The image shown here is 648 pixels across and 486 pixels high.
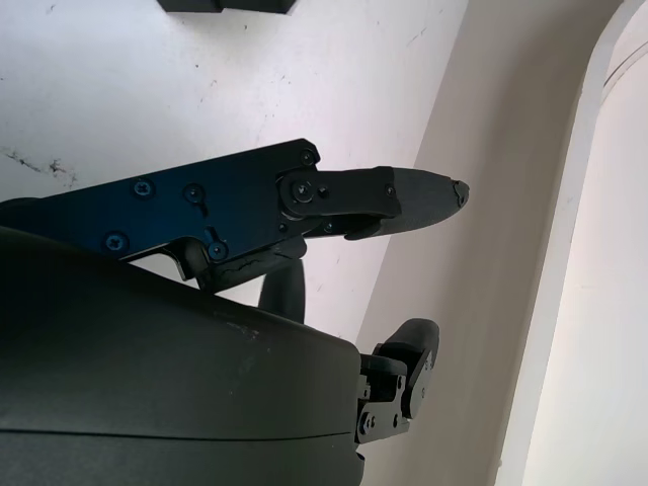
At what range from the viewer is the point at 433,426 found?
0.700 m

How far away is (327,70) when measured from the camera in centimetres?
36.8

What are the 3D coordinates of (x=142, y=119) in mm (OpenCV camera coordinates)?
(-102, -66, 211)

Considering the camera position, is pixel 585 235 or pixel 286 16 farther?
pixel 585 235

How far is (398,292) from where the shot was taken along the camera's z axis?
709 mm

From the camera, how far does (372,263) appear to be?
25.10 inches

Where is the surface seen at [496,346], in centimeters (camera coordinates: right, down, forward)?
(29.7, 18.6, 71.7)

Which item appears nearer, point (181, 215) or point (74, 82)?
point (181, 215)

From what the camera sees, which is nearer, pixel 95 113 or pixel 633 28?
pixel 95 113

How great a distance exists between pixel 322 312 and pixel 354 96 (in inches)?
10.14

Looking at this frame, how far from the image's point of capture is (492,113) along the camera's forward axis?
2.641 ft

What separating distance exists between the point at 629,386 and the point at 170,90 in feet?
2.752

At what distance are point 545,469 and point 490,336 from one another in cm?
22.6

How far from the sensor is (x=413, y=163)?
2.293 ft

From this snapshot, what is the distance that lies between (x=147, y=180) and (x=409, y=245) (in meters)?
0.675

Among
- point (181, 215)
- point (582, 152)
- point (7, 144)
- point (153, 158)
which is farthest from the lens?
point (582, 152)

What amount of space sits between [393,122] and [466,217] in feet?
1.015

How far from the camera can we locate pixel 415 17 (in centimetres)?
53.9

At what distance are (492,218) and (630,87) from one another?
0.339 m

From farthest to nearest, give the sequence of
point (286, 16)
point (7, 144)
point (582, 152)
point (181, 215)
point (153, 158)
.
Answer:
point (582, 152), point (286, 16), point (153, 158), point (7, 144), point (181, 215)

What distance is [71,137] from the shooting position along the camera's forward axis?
7.14 inches

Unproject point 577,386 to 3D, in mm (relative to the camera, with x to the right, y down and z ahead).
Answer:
(420, 244, 676)

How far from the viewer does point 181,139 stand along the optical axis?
0.238 metres
